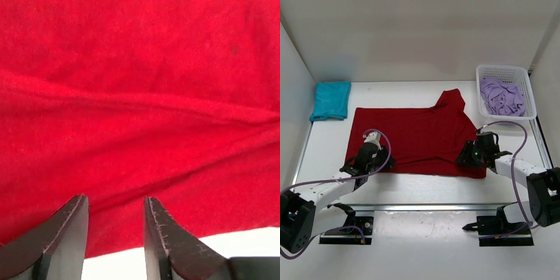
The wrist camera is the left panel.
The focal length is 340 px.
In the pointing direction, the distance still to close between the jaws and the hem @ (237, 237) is 1.9 in.
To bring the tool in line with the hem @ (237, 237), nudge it right.
